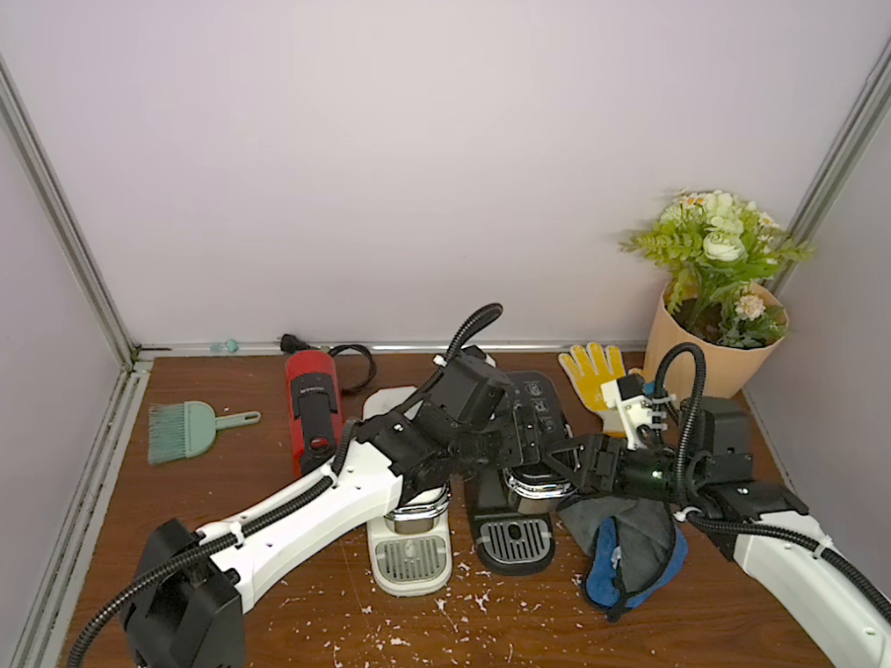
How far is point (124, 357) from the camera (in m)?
1.249
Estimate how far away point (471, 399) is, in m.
0.620
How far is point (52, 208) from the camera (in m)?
0.997
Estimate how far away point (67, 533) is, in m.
1.044
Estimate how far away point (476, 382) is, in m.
0.613
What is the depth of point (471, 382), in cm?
61.6
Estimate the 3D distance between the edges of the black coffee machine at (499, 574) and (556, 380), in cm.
29.5
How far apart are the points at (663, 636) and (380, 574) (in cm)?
40.4
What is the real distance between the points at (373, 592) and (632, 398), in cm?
45.3
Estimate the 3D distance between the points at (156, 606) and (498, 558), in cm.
55.1
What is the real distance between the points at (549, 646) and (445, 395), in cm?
44.7
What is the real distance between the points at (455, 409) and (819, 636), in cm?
35.0
